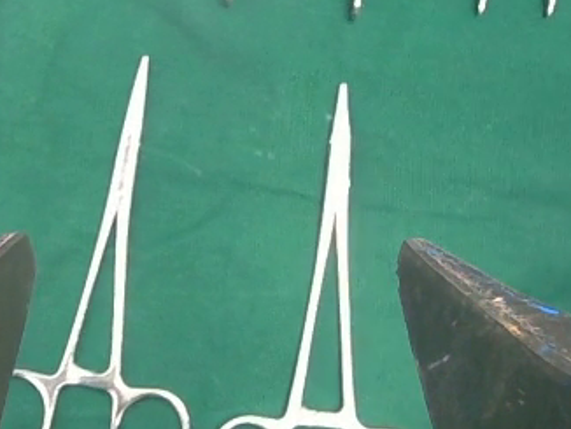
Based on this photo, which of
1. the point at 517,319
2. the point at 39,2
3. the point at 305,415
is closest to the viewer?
the point at 517,319

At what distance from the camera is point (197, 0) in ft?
0.913

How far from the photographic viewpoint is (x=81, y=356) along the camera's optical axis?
0.245m

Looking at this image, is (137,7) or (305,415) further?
(137,7)

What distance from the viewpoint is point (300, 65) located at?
0.910 ft

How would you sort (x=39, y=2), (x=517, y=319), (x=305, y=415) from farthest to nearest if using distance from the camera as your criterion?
1. (x=39, y=2)
2. (x=305, y=415)
3. (x=517, y=319)

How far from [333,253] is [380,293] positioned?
23 mm

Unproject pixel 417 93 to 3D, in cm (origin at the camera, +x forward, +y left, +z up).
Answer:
(28.1, -5.3, 4.9)

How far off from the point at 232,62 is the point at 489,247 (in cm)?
12.3

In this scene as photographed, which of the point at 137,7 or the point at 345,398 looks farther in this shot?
the point at 137,7

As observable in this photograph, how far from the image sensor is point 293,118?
0.894ft

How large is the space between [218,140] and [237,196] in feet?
0.078

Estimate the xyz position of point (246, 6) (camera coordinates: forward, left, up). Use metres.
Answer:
(0.280, 0.016, 0.086)

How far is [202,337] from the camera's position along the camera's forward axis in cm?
25.1

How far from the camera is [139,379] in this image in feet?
0.806

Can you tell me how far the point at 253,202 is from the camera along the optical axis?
26.4 centimetres

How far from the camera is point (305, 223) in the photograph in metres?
0.264

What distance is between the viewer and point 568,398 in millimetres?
83

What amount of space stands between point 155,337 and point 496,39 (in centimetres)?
18.3

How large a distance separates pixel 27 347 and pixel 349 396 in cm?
11.7

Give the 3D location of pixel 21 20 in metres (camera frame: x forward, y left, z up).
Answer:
(0.268, 0.108, 0.079)

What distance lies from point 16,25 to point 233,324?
5.86 inches

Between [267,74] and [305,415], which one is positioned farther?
[267,74]
